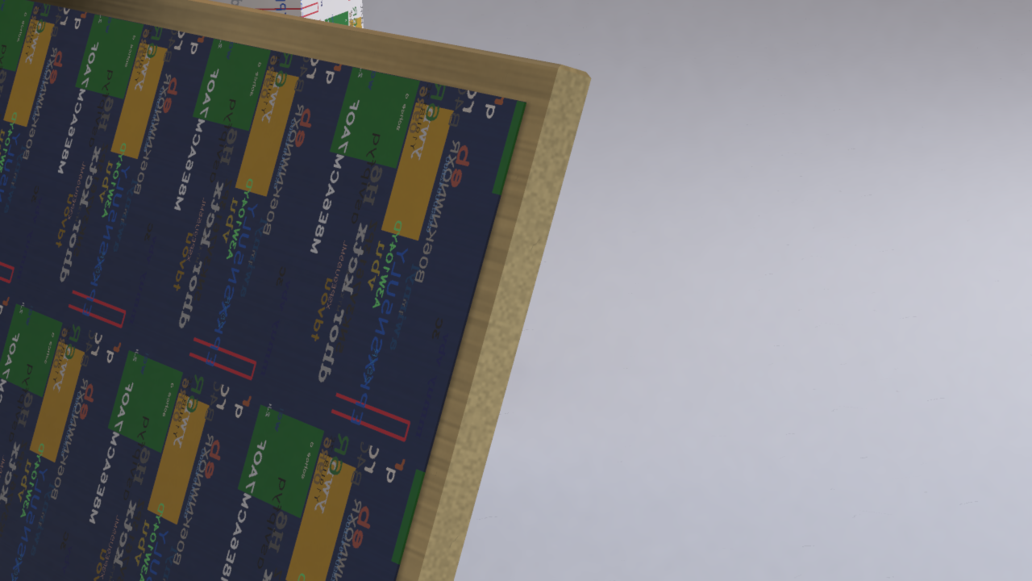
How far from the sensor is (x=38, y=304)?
937mm

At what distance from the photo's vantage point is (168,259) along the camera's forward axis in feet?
2.868

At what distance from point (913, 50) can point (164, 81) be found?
5.011 ft

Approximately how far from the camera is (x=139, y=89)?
0.912 m

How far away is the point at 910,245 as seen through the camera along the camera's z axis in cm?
166.8

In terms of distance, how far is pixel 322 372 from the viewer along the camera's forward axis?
2.598ft

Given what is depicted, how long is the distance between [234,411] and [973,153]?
1.155 metres

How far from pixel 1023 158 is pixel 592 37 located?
66.9 centimetres

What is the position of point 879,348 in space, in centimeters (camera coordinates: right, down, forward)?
(14.4, 2.3, 144.3)

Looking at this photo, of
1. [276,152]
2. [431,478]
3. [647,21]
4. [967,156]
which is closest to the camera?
[431,478]

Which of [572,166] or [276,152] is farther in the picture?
[572,166]

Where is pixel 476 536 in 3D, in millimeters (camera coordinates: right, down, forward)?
(-13, 79, 1176)

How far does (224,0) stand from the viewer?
124.0 centimetres

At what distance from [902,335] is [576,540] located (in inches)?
13.23

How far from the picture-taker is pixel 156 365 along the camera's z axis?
867 mm

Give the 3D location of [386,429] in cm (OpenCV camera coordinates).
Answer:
(-2.7, 2.9, 76.1)

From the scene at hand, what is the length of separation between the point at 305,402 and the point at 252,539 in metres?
0.033

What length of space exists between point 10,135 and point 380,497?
0.861 ft

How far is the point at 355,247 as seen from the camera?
792mm

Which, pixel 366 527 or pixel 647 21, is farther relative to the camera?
pixel 647 21

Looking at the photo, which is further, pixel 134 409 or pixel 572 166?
pixel 572 166

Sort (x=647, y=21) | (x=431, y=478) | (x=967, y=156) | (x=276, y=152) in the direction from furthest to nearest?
(x=647, y=21) → (x=967, y=156) → (x=276, y=152) → (x=431, y=478)

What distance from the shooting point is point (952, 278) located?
1.583 meters
